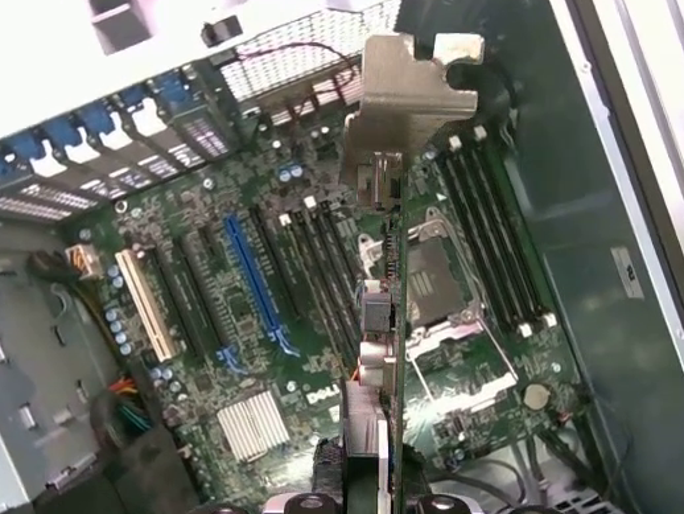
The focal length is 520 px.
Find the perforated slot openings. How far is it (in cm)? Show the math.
Position in the image: (277, 74)
Edge pixels: (226, 78), (396, 9)
Size in pixels = √((396 - 226)² + (78 - 9)²) = 183 px
True size ≈ 10.8 cm
Depth = focal length × true size / size in pixels = 520 × 10.8 / 183 = 30.7 cm
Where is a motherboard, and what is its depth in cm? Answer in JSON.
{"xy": [226, 375], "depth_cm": 39.6}
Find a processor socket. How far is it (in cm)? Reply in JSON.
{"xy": [435, 278], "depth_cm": 39.5}
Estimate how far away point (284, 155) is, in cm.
38.9
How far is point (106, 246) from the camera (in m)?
0.391
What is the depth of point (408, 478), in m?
0.128
